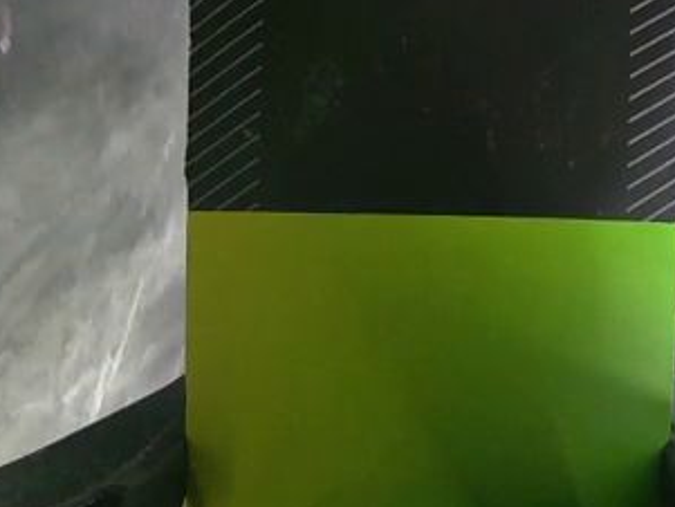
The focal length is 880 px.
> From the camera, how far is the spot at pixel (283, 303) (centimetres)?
9.3 centimetres.
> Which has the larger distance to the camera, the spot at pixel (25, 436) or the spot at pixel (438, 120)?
The spot at pixel (25, 436).
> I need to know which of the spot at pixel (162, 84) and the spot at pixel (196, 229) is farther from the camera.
The spot at pixel (162, 84).
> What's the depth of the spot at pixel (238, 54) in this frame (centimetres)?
9.3 centimetres.
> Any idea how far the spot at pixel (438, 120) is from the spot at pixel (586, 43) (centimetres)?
1.8 centimetres.
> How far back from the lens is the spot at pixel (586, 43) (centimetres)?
8.9 centimetres.
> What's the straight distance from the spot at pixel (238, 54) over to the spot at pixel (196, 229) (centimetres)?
1.9 centimetres.
